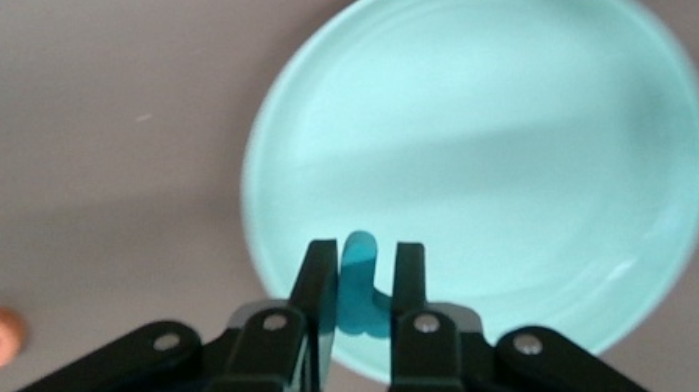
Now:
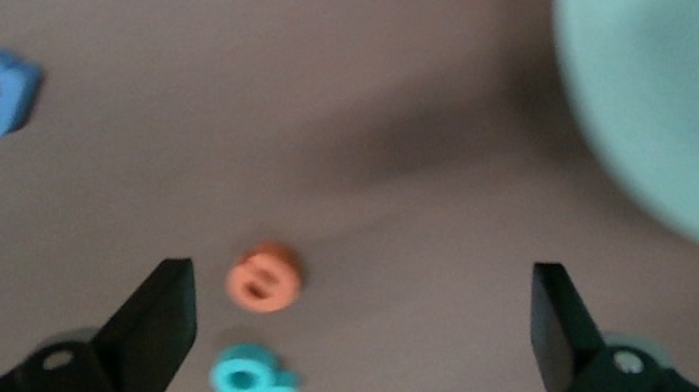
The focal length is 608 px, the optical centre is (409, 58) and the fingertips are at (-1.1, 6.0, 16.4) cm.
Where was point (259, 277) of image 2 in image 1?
out of view
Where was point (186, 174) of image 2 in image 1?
out of view
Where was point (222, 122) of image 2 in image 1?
out of view
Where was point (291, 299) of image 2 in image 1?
[7, 360]
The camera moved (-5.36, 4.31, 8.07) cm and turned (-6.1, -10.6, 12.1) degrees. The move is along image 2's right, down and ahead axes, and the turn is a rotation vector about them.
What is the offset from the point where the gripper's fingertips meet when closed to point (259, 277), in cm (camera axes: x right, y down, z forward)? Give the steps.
In image 1: out of view, so can't triangulate
Estimated depth ≈ 22.9 cm
Right of the camera = (x - centre x) * depth / focal length = (259 - 409) * 22.9 / 608 = -5.6 cm
Down from the camera = (y - centre y) * depth / focal length = (277 - 58) * 22.9 / 608 = 8.2 cm
From the fingertips = (right, down, depth) - fingertips = (-5.6, 8.2, 22.9) - (-1.1, 6.0, 16.4) = (-4.5, 2.2, 6.5) cm
Between the fingers? no
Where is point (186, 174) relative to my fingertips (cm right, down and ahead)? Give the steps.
In image 1: out of view, so can't triangulate
Estimated depth ≈ 22.2 cm
Right of the camera = (x - centre x) * depth / focal length = (186 - 409) * 22.2 / 608 = -8.1 cm
Down from the camera = (y - centre y) * depth / focal length = (174 - 58) * 22.2 / 608 = 4.2 cm
From the fingertips = (right, down, depth) - fingertips = (-8.1, 4.2, 22.2) - (-1.1, 6.0, 16.4) = (-7.0, -1.8, 5.8) cm
Between the fingers? no
